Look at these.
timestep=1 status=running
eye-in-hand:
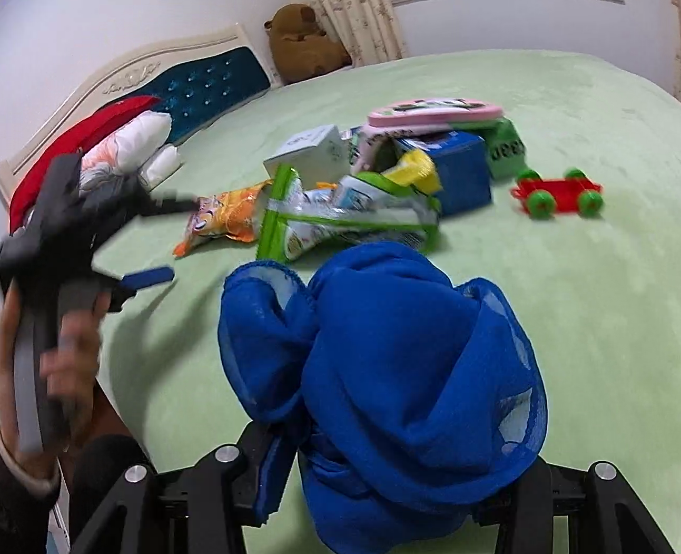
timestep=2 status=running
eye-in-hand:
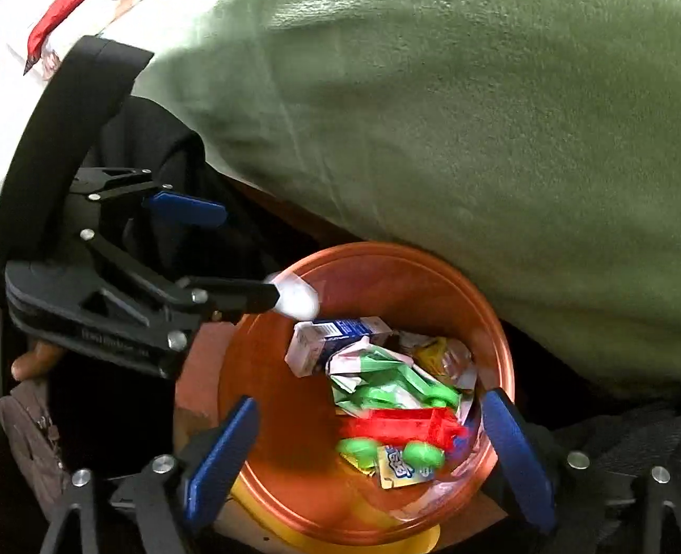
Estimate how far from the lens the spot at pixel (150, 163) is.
roughly 26.0 cm
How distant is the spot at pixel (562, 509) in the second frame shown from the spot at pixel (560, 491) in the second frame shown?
roughly 0.7 cm
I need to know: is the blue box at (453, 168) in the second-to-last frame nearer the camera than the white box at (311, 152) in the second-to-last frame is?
yes
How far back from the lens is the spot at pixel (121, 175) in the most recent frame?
roughly 14.1 cm
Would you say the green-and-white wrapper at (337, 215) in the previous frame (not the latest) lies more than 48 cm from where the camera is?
no
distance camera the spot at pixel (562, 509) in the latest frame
roughly 4.4 cm
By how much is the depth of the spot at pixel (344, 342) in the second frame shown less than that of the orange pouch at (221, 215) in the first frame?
4.5 cm
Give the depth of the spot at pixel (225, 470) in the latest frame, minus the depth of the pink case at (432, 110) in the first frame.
-13.1 cm
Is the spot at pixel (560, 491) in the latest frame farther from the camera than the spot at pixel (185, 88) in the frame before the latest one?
no
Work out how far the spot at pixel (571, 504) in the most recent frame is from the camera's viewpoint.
roughly 4.4 cm
